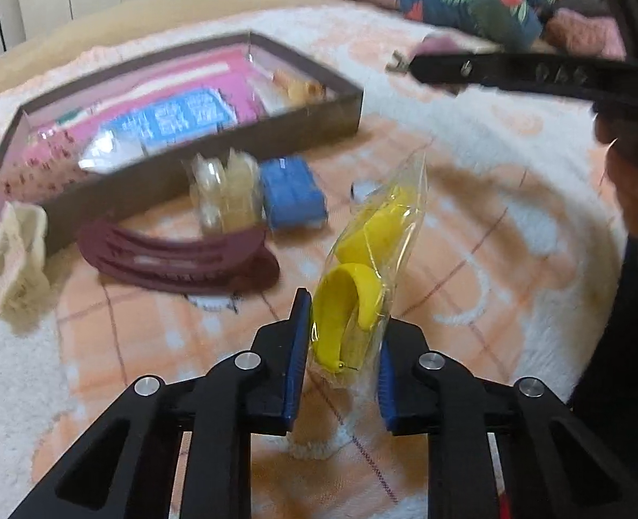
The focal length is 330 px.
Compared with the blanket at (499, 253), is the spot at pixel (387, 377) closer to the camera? Yes
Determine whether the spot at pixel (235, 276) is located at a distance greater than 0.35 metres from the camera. No
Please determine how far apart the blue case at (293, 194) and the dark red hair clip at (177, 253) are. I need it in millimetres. 66 millimetres
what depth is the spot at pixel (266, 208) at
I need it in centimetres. 16.8 centimetres
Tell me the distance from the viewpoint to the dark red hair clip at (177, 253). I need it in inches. 6.1 inches
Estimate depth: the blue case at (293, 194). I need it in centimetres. 16.8 centimetres
